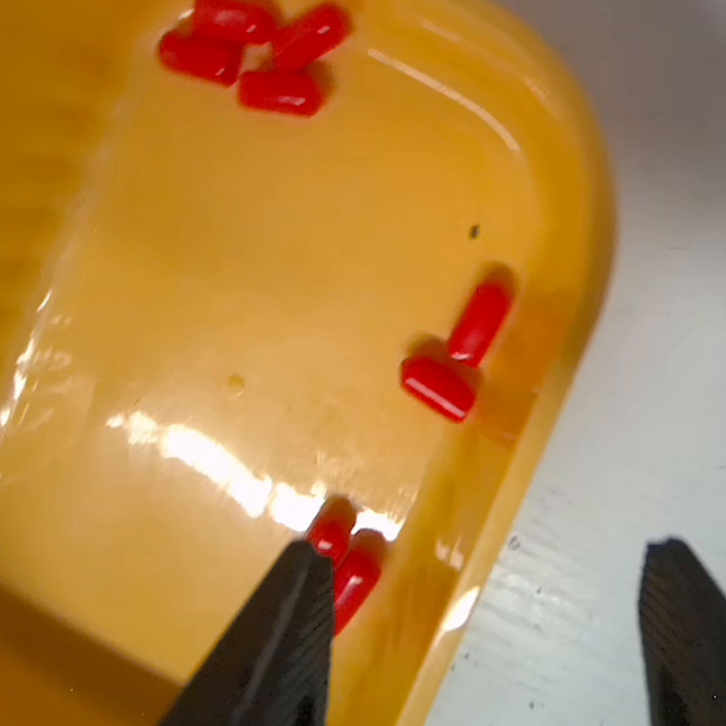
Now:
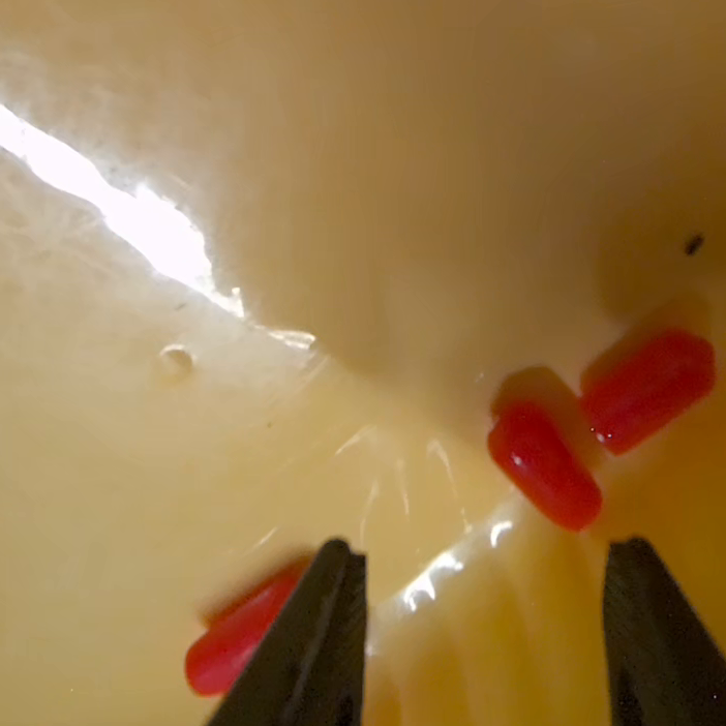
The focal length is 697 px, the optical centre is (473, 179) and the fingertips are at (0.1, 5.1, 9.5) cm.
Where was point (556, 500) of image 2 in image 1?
[451, 407]
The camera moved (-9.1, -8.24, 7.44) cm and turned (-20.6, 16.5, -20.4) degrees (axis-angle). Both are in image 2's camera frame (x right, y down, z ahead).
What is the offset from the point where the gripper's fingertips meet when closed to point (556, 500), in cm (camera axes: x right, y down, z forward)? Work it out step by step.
Same point in image 1: (451, 407)
Lens distortion: small
Without the rotation = (451, 407) rotated by (20.6, -16.5, 20.4) degrees = (214, 99)
Disparity in y = 99 − 500 = -401 px
Pixels from centre = 99 − 179 = -80 px
Depth = (focal length × move down − pixels from centre × move ahead) / disparity = (697 × (-8.24) − (-80) × 7.44) / (-401) = (-5743.28 − (-595.2)) / (-401) = -5148.08 / (-401) = 12.8 cm
Right of the camera ≈ 1.5 cm
Down from the camera ≈ 5.5 cm
Offset = (right, down, depth) − fingertips = (1.5, 5.5, 12.8) − (0.1, 5.1, 9.5) = (1.4, 0.4, 3.3) cm
If I closed now, would that point be between the fingertips? no
